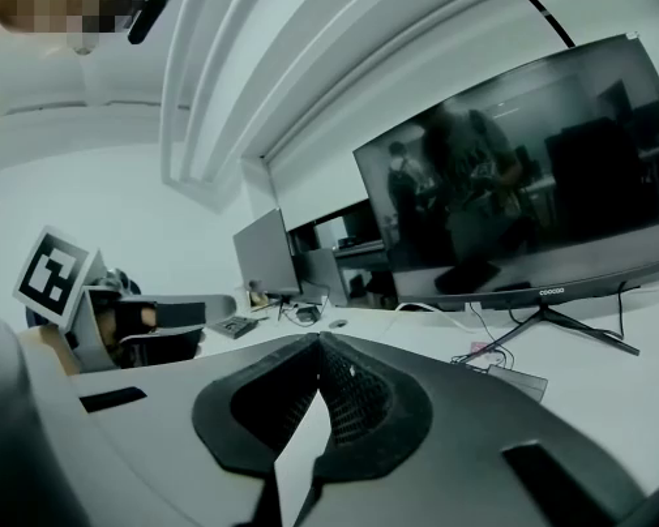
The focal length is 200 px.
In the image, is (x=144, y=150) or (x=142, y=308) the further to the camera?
(x=144, y=150)

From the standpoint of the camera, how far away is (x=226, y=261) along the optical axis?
1.794 meters

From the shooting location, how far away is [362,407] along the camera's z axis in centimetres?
7.6

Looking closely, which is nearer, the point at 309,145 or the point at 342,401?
the point at 342,401

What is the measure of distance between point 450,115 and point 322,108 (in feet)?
2.861

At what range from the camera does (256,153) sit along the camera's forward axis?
1.216 m

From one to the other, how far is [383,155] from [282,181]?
1072 millimetres

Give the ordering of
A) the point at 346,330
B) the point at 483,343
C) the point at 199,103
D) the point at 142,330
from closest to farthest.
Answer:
the point at 142,330 → the point at 483,343 → the point at 346,330 → the point at 199,103

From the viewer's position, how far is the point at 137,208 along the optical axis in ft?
4.143

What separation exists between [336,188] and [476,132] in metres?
0.800

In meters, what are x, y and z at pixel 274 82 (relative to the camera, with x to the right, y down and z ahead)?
(-0.289, -0.980, 0.783)

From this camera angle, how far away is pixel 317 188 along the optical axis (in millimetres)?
1066

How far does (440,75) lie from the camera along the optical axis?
0.479 metres

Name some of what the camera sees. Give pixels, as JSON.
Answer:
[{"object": "large monitor", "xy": [530, 188]}]

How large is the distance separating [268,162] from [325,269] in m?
1.045

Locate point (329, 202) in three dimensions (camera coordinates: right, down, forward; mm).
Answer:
(2, -332, 1041)

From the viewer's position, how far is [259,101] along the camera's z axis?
89.2 cm

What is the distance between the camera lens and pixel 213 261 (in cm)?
171.2
